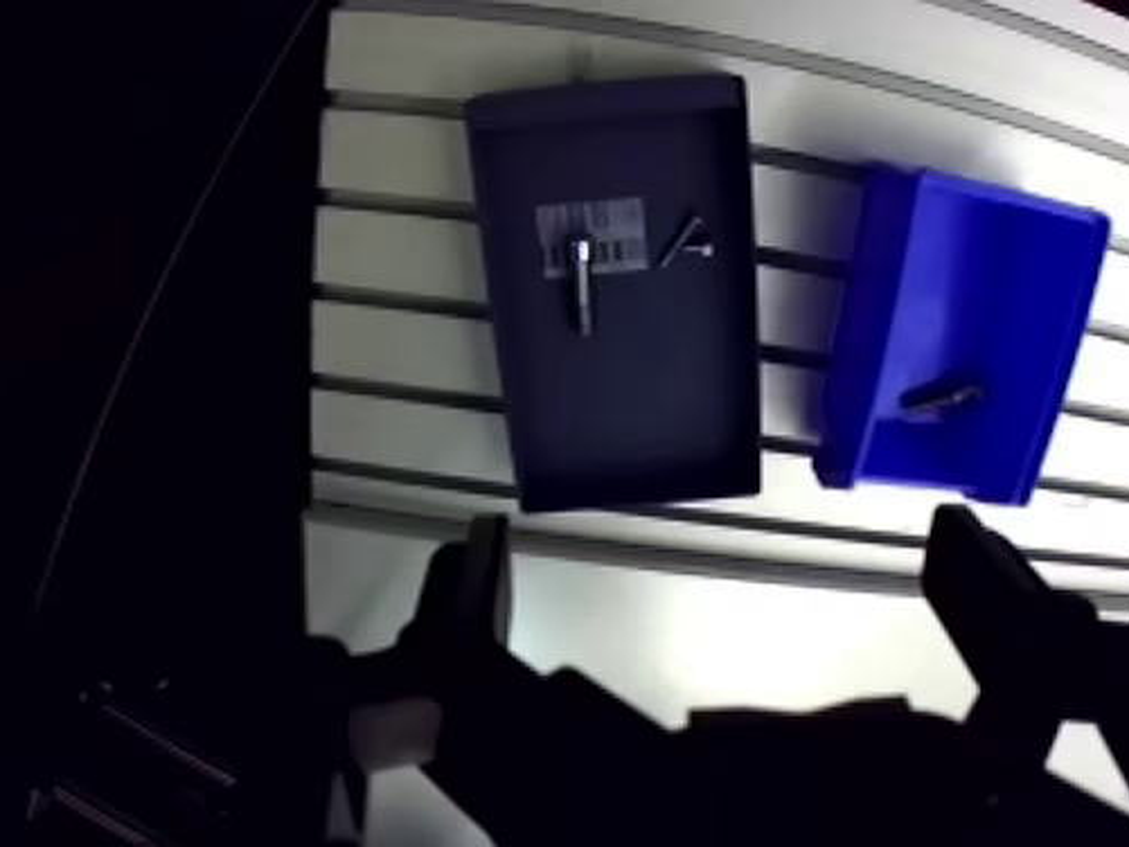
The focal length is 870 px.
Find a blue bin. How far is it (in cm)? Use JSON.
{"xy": [976, 253], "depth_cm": 41.0}
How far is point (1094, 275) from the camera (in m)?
0.339
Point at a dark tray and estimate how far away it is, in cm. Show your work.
Location: (629, 395)
Edges: (492, 303), (753, 282)
Span in pixels = √((753 - 492)² + (303 - 282)²) = 262 px
True span ≈ 12.6 cm
Distance from the camera = focal length · true span / span in pixels = 870 · 12.6 / 262 = 41.8 cm
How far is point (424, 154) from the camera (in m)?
0.400
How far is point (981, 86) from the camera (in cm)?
37.4
